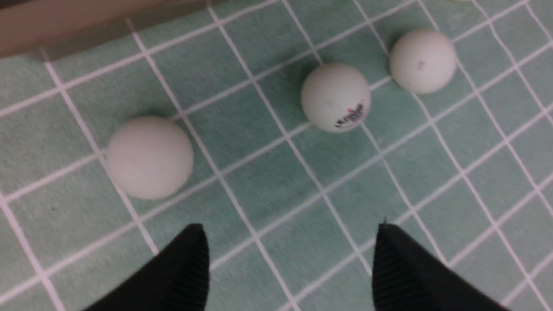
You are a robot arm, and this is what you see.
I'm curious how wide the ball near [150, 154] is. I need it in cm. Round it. Just about 4 cm.
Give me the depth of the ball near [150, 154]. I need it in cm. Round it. About 20 cm.
